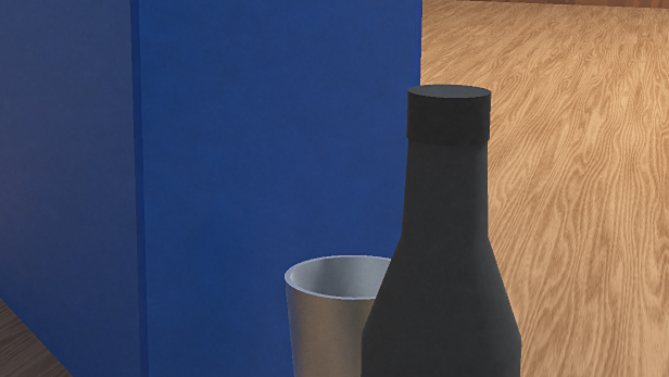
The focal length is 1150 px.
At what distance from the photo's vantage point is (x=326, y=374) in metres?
0.56

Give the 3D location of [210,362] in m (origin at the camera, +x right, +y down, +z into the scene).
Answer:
(-0.069, 0.097, 0.643)

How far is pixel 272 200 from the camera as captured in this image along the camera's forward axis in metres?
0.64

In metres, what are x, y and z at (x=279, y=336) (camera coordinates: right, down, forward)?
(-0.031, 0.085, 0.663)

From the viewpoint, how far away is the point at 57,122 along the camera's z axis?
70.5 centimetres

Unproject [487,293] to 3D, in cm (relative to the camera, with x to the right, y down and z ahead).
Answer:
(5.4, 3.8, 40.8)

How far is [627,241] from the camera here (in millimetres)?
1031

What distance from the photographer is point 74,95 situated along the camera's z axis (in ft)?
2.20

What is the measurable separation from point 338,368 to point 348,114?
0.16m

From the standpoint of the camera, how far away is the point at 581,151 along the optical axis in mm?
1407

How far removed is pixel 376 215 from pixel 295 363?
13.4 centimetres

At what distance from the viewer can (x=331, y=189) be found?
66.0 centimetres

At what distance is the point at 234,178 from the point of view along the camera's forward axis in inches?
24.65

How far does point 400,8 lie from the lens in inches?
25.86
